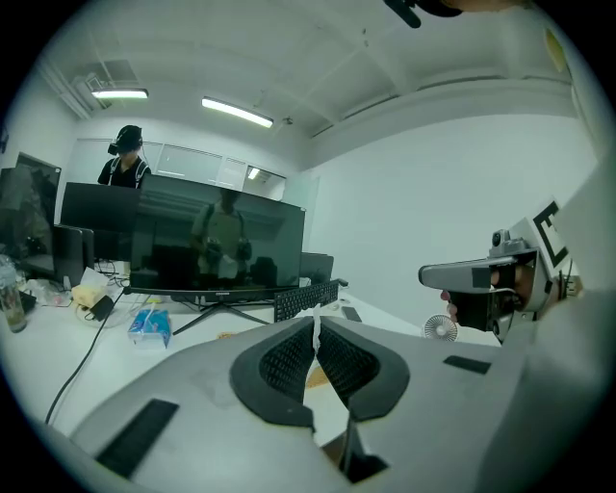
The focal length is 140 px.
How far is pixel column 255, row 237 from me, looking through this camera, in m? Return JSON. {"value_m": 0.51}
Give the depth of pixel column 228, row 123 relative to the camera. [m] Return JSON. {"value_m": 2.16}
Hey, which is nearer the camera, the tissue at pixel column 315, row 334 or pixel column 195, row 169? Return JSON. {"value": "tissue at pixel column 315, row 334"}
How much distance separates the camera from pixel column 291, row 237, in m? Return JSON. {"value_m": 0.60}
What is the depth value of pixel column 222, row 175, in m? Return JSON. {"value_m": 2.38}
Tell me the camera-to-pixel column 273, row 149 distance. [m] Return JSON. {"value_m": 2.84}
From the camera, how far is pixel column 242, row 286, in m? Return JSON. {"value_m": 0.48}
